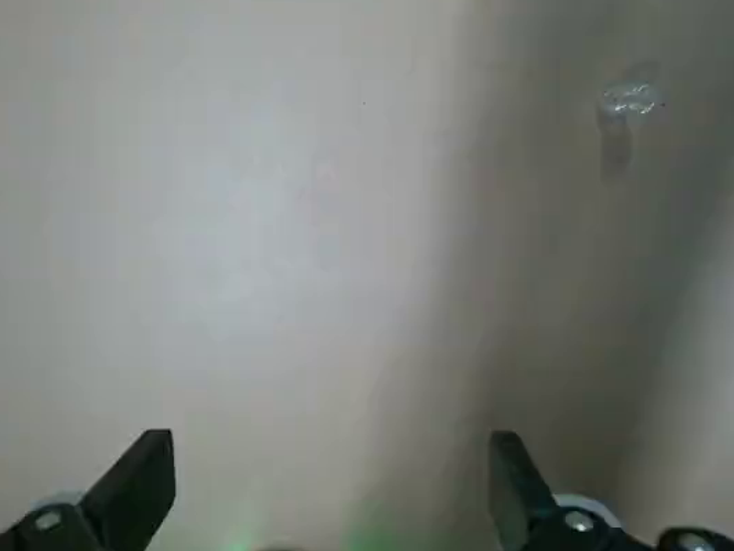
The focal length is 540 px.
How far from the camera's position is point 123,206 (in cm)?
57.7

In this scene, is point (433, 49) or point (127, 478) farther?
point (433, 49)

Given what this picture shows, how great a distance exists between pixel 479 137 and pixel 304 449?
1.384 feet

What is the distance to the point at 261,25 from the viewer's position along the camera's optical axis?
517 mm

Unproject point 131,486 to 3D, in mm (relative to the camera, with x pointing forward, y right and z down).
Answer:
(116, -51, 46)

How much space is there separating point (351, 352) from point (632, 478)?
38.5 centimetres

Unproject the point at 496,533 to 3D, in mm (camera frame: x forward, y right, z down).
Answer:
(695, 166, 333)

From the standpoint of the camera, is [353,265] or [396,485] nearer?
[353,265]

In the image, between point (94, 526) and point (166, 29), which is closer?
point (94, 526)

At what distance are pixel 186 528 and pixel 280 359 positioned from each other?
0.285m

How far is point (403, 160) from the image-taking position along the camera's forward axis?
0.554m

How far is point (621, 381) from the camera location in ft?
2.047

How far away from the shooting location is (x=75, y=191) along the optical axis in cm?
57.3

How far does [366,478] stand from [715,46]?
0.607 metres

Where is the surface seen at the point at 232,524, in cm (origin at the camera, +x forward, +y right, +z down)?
(70.4, -17.6, 32.6)

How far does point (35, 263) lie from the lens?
0.600m

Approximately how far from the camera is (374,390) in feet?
2.087

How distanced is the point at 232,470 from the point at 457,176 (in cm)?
45.4

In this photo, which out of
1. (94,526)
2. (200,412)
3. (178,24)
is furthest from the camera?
(200,412)

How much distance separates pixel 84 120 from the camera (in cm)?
55.0

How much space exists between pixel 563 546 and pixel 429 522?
66.3 centimetres

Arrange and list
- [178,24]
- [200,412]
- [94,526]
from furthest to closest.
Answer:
[200,412] > [178,24] > [94,526]

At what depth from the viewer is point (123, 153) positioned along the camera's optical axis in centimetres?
55.9
